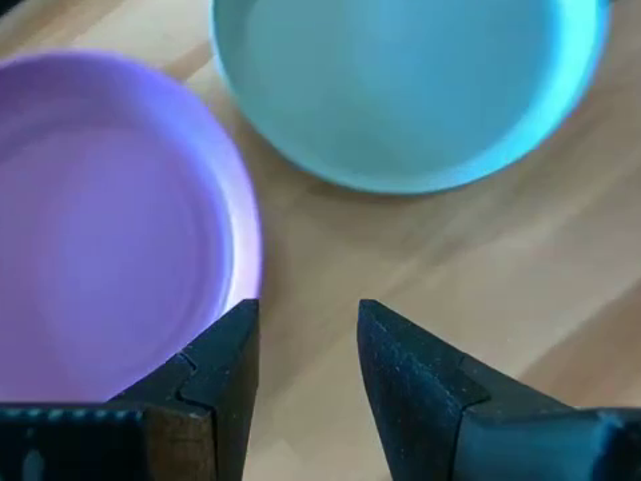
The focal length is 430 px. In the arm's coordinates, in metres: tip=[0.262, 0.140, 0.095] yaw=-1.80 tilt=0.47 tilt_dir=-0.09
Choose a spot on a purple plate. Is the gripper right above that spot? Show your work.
Purple plate: at (60, 241)
Going straight down, the gripper lands at: (312, 306)
Error right in the image ~ -0.131 m
Error up in the image ~ 0.034 m
Image right, in the arm's axes = (cos(yaw), sin(yaw)) = (cos(-1.80), sin(-1.80)) = (-0.227, -0.974)
Image up, in the arm's axes = (-sin(yaw), cos(yaw)) = (0.974, -0.227)
Move = error right * image right + error up * image up = -0.131 * (-0.227, -0.974) + 0.034 * (0.974, -0.227) = (0.063, 0.120) m
Target = tip + move = (0.262, 0.140) + (0.063, 0.120) = (0.325, 0.260) m
Distance to move = sqrt(0.063**2 + 0.120**2) = 0.136 m
Lined up (within 0.02 m)? 0.136 >= 0.02, so no
